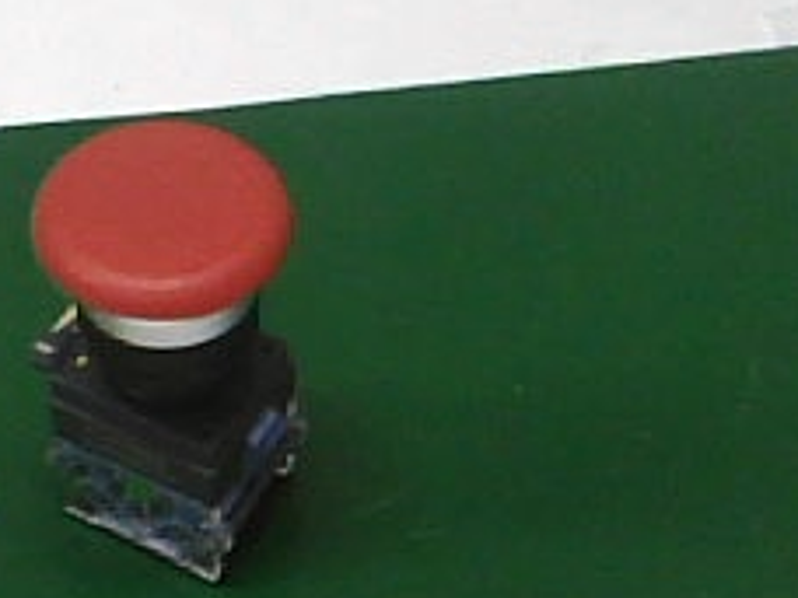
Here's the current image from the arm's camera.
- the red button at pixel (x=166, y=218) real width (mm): 36
